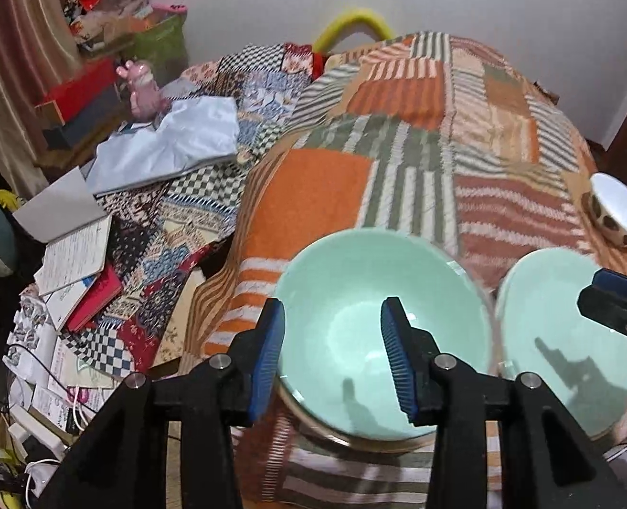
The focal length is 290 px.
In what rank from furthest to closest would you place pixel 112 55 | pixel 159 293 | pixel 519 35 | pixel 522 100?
pixel 519 35 > pixel 112 55 > pixel 522 100 > pixel 159 293

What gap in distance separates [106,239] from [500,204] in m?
0.627

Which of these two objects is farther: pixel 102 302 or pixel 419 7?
pixel 419 7

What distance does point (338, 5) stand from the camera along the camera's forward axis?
1.084 m

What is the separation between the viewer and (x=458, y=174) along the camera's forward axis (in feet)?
1.096

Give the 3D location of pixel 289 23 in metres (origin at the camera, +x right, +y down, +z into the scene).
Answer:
(-0.154, -1.207, 1.187)

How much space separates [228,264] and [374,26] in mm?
1463

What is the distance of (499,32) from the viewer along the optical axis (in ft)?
3.298

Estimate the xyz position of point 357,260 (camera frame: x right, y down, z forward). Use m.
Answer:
(0.031, 0.004, 0.206)

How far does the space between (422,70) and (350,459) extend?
2.126 feet

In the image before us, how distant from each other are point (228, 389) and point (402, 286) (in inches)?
6.39

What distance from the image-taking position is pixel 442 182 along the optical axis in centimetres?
32.4

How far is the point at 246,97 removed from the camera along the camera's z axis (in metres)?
0.817

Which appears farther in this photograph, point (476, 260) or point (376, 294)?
point (476, 260)

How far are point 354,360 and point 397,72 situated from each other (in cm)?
57.7

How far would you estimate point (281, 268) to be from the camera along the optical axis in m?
0.249

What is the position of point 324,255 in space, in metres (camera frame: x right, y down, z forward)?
(0.007, 0.001, 0.196)

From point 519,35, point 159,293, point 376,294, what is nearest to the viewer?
point 376,294

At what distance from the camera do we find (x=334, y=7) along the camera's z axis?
109.2cm

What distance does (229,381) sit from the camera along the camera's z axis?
7.6 cm

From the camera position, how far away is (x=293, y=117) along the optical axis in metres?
0.567

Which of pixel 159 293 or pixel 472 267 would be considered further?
pixel 159 293

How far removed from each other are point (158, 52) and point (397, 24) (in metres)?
1.223
